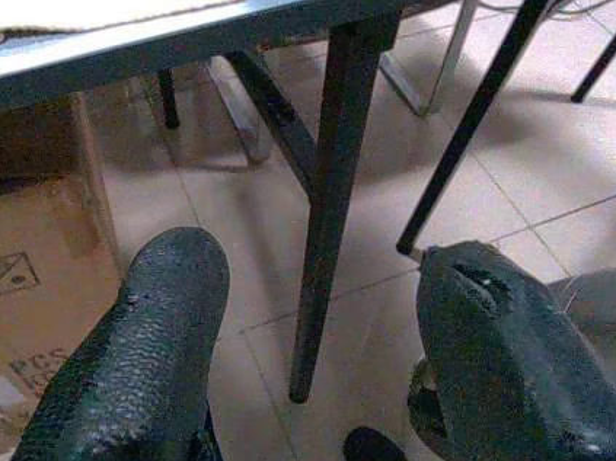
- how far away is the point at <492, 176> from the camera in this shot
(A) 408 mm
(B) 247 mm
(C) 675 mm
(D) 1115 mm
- (D) 1115 mm
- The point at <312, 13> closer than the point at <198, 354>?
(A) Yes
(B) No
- (B) No
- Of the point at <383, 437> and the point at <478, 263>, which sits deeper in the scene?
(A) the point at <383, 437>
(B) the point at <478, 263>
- (A) the point at <383, 437>
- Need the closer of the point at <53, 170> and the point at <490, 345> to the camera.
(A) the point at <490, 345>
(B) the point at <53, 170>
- (A) the point at <490, 345>
